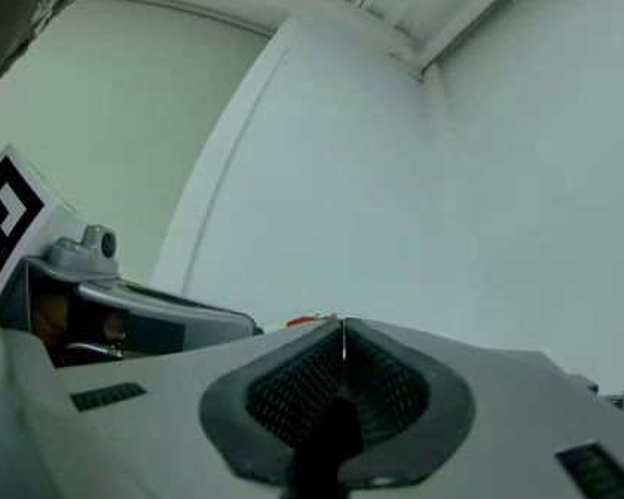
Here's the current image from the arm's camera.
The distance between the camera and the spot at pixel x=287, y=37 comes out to 968 millimetres.
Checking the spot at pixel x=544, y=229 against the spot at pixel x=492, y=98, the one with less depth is the spot at pixel x=544, y=229.
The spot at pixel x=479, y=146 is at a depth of 793 millimetres.
